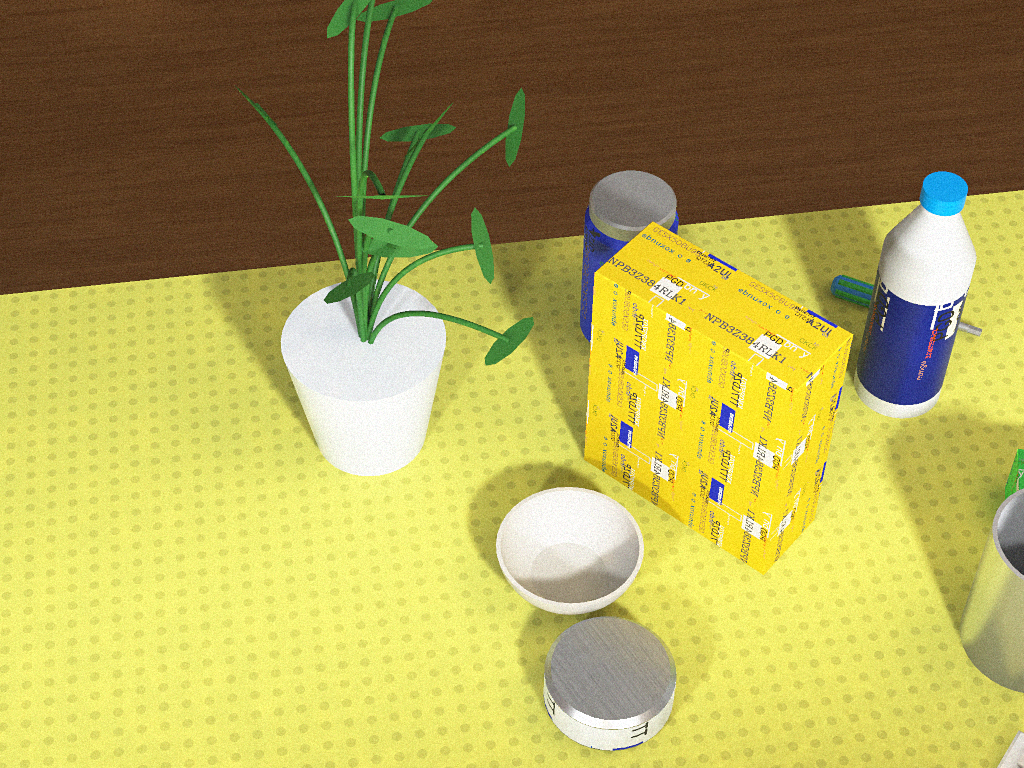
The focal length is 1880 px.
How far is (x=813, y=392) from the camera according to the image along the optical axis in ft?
3.865

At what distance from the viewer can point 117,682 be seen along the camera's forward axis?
1.239 m

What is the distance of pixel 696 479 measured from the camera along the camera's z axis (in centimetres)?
128.2

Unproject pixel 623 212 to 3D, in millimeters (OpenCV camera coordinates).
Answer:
(79, -122, 1338)

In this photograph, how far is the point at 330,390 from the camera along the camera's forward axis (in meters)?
1.271

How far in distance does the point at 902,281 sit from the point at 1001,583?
229mm

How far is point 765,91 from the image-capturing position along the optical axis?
115.80 inches

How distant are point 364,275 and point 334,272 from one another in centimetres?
31.9

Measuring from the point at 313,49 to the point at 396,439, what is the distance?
179.3cm

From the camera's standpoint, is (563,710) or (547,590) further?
(547,590)

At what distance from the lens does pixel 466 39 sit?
118.93 inches

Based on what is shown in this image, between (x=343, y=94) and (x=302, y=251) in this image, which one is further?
(x=343, y=94)

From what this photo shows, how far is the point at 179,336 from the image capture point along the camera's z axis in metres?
1.442

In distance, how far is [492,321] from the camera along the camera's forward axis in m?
1.454

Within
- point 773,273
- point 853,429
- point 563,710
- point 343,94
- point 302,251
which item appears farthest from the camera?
point 343,94

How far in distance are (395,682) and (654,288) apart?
0.310 m

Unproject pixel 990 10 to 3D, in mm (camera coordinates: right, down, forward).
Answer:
(782, -611, 3078)
